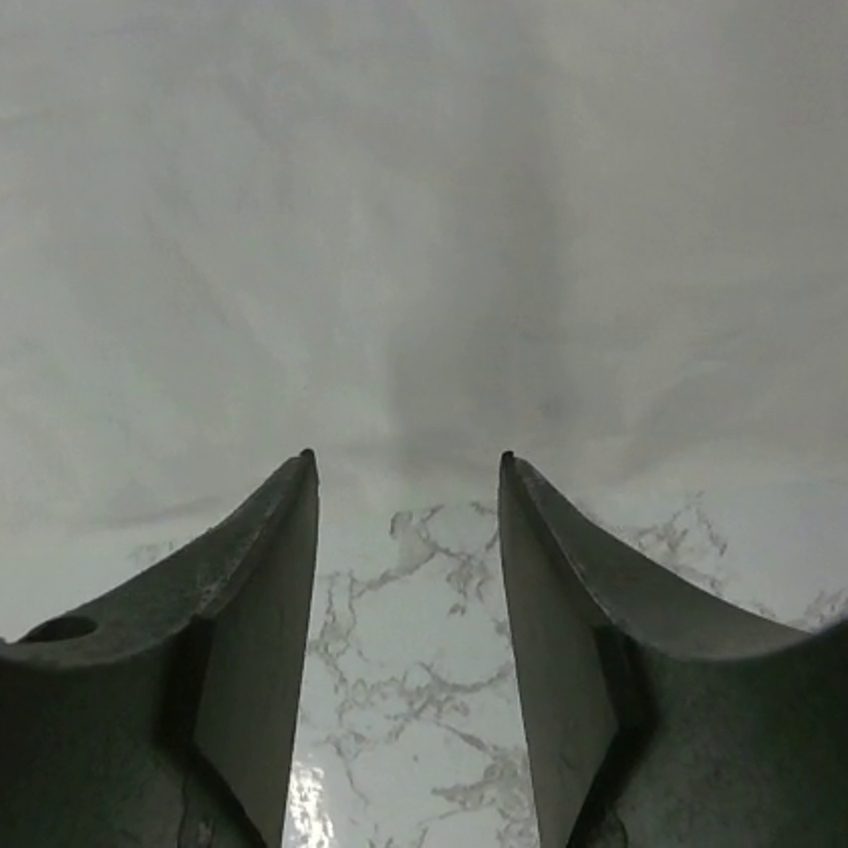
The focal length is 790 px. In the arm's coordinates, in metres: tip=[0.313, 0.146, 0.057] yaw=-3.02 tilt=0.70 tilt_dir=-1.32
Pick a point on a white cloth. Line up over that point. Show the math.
White cloth: pixel (182, 182)
Spot straight below the gripper: (427, 423)
Gap right in the image ≈ -0.056 m
Gap up in the image ≈ 0.058 m
Image right, in the arm's axes = (cos(yaw), sin(yaw)) = (cos(-3.02), sin(-3.02)) = (-0.993, -0.121)
Image up, in the arm's axes = (-sin(yaw), cos(yaw)) = (0.121, -0.993)
Move = gap right · image right + gap up · image up = -0.056 · (-0.993, -0.121) + 0.058 · (0.121, -0.993) = (0.063, -0.051) m
Goal = tip + move = (0.313, 0.146) + (0.063, -0.051) = (0.376, 0.095) m
Length of the move = √(0.063² + (-0.051)²) = 0.081 m
Lined up already (within 0.02 m)? 0.081 ≥ 0.02, so no
